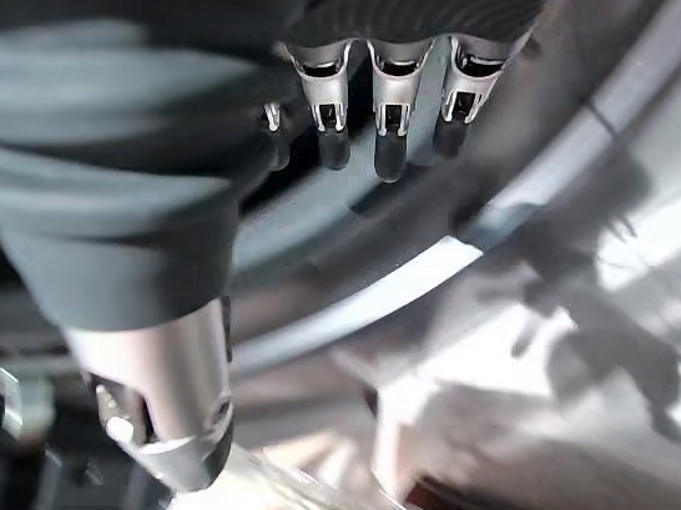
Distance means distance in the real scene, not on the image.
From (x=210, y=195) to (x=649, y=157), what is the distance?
0.32 meters

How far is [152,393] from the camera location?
71 millimetres

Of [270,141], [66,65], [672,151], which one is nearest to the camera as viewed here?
[66,65]

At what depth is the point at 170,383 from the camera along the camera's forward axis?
0.232ft

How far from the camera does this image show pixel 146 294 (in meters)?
0.06

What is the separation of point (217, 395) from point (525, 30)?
3.87 inches

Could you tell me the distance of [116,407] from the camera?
0.07 m

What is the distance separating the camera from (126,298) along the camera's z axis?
0.196 ft

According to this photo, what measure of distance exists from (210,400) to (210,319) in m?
0.02

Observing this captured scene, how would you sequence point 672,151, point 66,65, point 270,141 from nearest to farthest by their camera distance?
point 66,65
point 270,141
point 672,151

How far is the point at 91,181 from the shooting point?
0.160ft

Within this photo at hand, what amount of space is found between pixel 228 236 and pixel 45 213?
2.4cm

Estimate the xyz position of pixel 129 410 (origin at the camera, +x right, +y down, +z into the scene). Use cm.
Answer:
(-3.9, 2.9, 7.2)

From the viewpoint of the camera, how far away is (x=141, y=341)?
6.5 centimetres

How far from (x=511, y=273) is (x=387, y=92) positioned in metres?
0.27

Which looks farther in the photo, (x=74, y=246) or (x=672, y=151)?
(x=672, y=151)

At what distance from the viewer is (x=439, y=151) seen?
0.16m

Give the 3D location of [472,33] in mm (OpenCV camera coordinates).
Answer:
(25, -43, 77)

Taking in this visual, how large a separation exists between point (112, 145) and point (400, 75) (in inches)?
4.05

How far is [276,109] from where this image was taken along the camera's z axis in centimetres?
13.2

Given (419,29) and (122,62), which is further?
(419,29)

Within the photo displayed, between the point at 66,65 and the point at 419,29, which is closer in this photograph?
the point at 66,65

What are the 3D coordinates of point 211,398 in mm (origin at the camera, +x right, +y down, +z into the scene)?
(-26, 29, 78)
